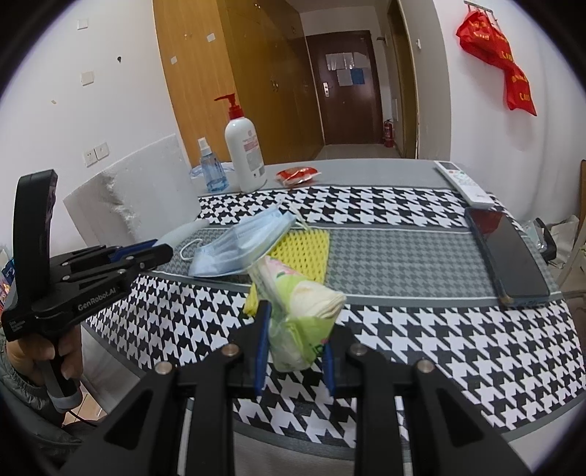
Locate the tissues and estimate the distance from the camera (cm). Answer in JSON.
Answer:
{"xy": [304, 311], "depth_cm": 9.8}

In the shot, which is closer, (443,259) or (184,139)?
(443,259)

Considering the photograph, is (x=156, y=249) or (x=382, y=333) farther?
(x=156, y=249)

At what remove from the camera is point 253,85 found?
1333 millimetres

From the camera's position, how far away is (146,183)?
259 millimetres

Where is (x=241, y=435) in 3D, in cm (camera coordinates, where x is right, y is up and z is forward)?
(-3.5, -12.6, 11.0)

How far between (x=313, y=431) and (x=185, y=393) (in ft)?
0.31

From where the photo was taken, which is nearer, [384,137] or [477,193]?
[477,193]

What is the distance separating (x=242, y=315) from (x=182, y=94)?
1762mm

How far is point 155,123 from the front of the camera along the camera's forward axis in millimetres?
1187

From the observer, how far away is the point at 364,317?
0.561ft

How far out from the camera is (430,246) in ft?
0.71

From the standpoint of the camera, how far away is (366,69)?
8.292 feet

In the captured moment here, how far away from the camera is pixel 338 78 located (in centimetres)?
276.1

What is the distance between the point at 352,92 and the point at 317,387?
3883 millimetres

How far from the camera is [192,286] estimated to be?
0.785ft

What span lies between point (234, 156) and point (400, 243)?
0.32m

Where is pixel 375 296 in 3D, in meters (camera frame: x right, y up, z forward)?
(0.072, -0.041, 0.185)
